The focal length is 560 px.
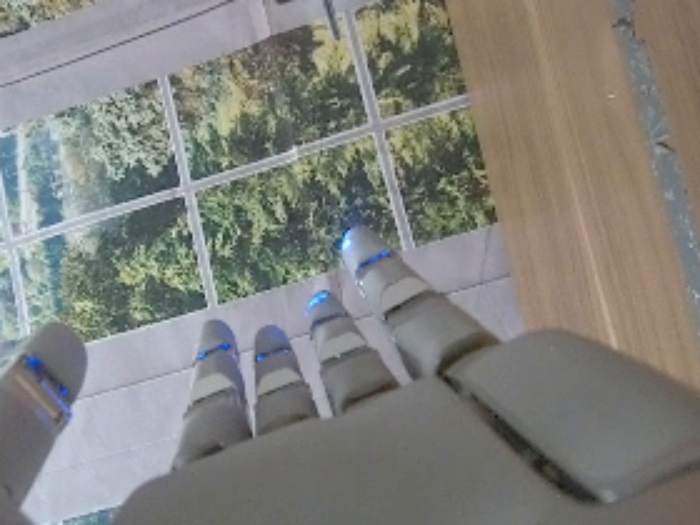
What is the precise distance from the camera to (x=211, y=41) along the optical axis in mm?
589

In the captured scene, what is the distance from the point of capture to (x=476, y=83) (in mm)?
553

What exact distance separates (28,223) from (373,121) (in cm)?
37.6

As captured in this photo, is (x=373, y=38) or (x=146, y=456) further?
(x=373, y=38)

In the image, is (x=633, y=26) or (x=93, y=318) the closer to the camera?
(x=633, y=26)

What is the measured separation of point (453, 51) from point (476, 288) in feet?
0.719

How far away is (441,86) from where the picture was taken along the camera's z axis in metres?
0.586

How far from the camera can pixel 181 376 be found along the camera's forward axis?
21.10 inches

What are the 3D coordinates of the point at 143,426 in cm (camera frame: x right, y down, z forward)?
(-20.8, 15.1, 52.8)

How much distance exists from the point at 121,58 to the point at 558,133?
1.457ft

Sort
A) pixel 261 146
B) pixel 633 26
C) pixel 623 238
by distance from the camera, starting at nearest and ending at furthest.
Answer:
pixel 633 26 < pixel 623 238 < pixel 261 146

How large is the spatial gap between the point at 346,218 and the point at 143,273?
0.213 metres

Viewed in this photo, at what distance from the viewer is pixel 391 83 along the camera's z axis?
1.920 ft

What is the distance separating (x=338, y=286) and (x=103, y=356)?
9.74 inches

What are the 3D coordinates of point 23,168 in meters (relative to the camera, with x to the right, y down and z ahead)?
(-0.355, -0.094, 0.566)

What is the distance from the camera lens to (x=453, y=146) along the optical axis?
57.9 centimetres

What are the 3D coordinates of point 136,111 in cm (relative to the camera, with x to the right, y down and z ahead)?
(-23.0, -14.8, 57.7)

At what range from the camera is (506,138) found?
501 mm

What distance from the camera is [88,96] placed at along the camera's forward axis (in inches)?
22.81

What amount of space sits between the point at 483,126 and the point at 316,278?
0.663 feet

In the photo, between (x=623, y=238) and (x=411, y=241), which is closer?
(x=623, y=238)

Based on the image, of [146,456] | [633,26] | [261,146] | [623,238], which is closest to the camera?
[633,26]

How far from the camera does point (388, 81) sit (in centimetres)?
58.6
